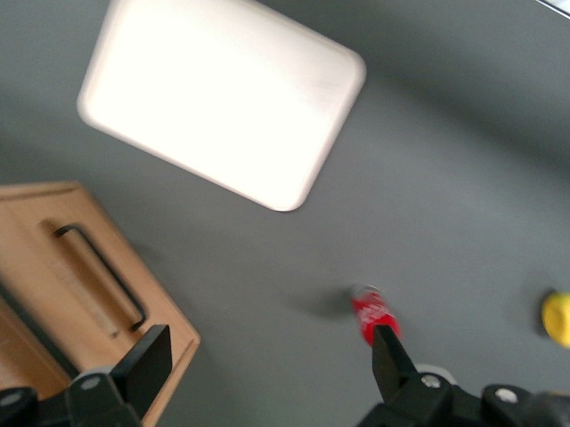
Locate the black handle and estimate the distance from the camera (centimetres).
(x=108, y=268), 47.0 cm
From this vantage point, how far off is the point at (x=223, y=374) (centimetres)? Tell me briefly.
It's roughly 62.1 cm from the lens.
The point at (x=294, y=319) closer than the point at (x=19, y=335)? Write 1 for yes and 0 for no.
0
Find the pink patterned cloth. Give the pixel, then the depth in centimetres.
I can't answer that: there isn't a pink patterned cloth in the photo.
